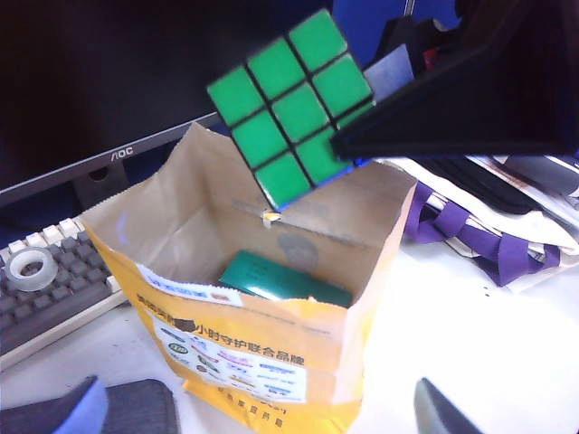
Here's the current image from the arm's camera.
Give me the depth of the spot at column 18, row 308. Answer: 17.1 inches.
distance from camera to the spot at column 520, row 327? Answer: 19.2 inches.
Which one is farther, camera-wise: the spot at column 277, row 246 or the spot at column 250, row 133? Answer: The spot at column 277, row 246.
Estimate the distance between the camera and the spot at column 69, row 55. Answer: 13.5 inches.
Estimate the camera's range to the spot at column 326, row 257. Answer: 12.4 inches.
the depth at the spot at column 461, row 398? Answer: 16.7 inches.
